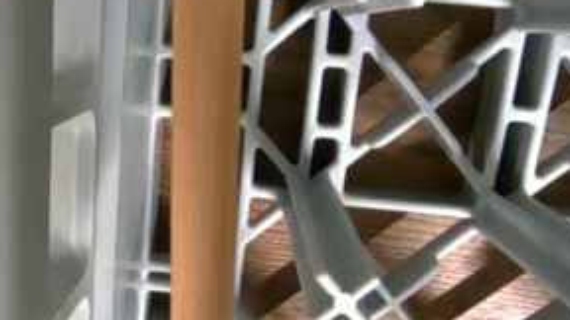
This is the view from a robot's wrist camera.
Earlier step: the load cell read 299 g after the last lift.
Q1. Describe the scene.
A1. A grey lattice with straight and diagonal ribs fills much of the view, and a brown wood-grained surface shows through its gaps. A long orange-brown bar runs from top to bottom left of centre, with a smooth grey part along the left edge.

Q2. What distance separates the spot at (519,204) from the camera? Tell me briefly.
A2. Around 17.5 cm.

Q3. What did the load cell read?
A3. The load cell read 299 g after the last lift.

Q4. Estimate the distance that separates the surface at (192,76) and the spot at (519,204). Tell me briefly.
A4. About 12.8 cm apart.

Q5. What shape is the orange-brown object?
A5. It is a long, straight bar with parallel sides.

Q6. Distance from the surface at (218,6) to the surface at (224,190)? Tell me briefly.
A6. ~2.0 cm

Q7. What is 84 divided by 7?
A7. It's 12.

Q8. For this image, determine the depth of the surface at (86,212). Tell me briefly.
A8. 13.1 cm from the camera.

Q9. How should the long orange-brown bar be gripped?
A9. Close the gripper across its narrow width, keeping clear of the grey lattice beside it.

